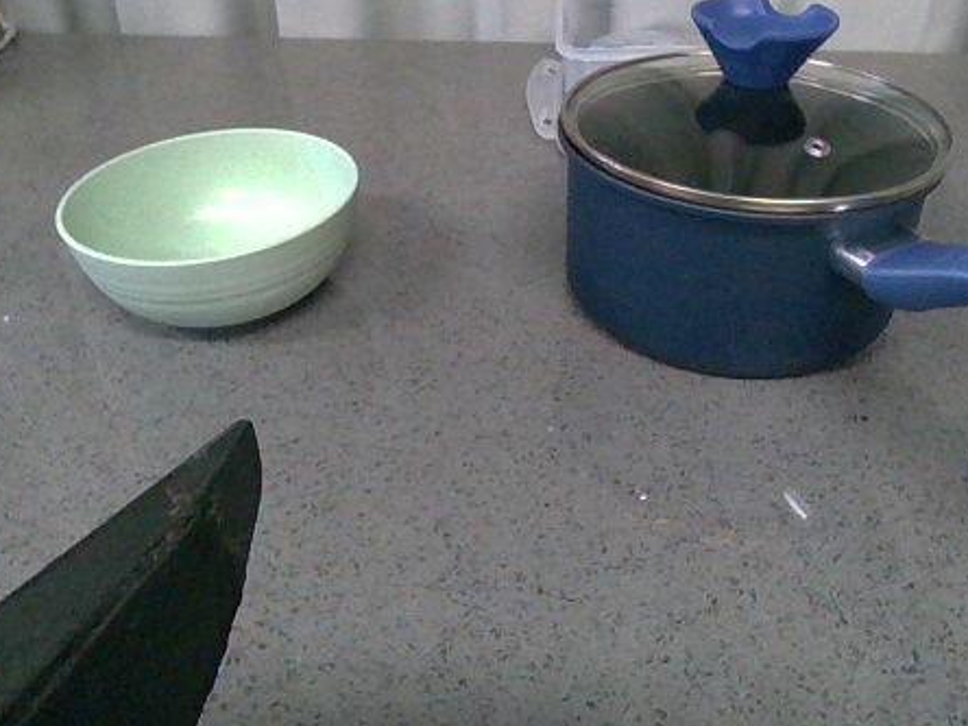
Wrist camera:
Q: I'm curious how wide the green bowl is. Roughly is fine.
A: The physical width of the green bowl comes out to 0.13 m.
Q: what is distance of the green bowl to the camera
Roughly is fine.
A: The camera is separated from the green bowl by 0.46 m.
